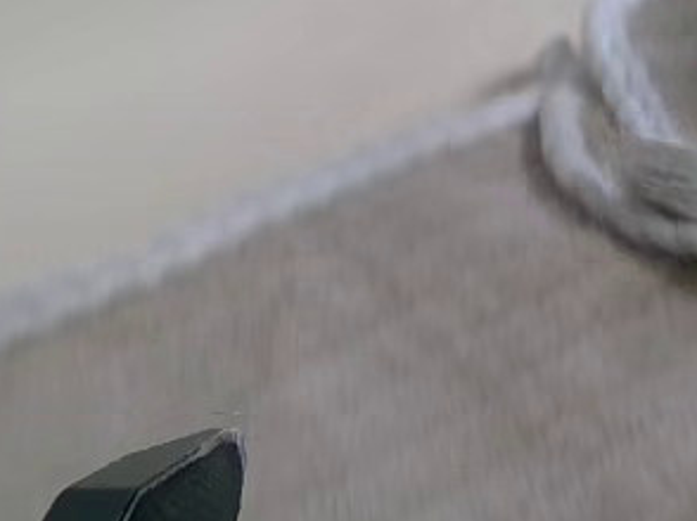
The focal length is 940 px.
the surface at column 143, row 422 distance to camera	157 mm
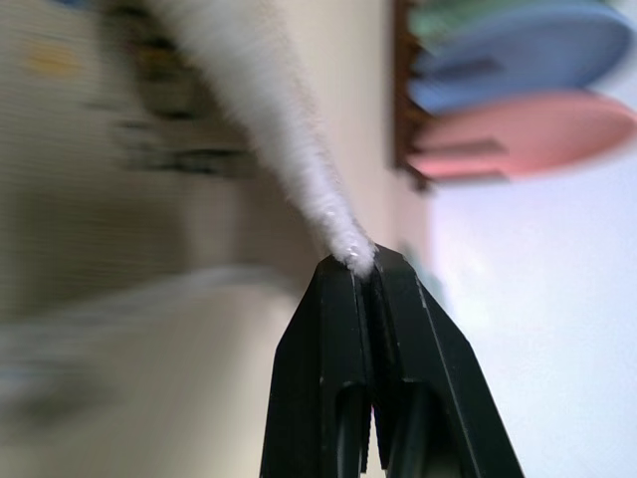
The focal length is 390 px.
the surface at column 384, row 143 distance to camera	373 mm
